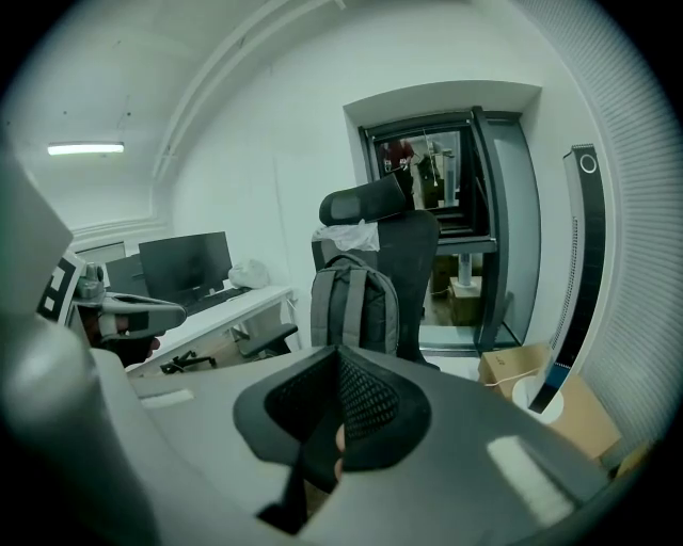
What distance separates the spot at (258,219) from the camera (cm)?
Looks like 112.2 cm.
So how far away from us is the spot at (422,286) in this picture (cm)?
Maybe 44.7 cm.
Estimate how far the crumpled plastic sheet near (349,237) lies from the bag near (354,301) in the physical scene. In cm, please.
About 28.4 cm, straight-line.
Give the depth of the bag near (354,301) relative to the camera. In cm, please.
Around 41.2 cm.
